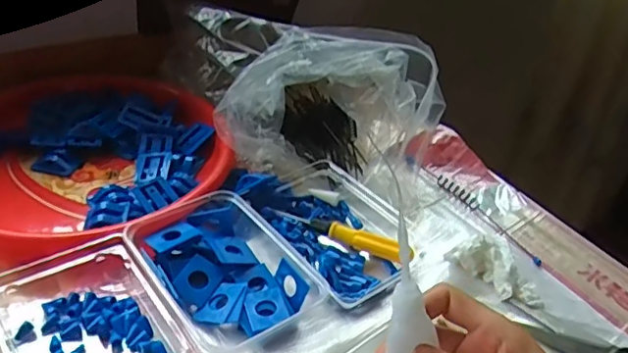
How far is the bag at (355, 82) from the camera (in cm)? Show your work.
Opposite edges: (216, 107), (444, 106)
Real size: about 25.5 cm
Apparent size = sqrt((444 - 216)^2 + (107 - 106)^2) = 228 px
Focal length: about 580 px
Distance = focal length * real size / apparent size = 580 * 25.5 / 228 = 64.9 cm
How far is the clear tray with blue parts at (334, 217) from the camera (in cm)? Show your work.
Opposite edges: (256, 172), (372, 296)
Real size: about 16.3 cm
Apparent size = sqrt((372 - 256)^2 + (296 - 172)^2) = 170 px
Distance = focal length * real size / apparent size = 580 * 16.3 / 170 = 55.6 cm
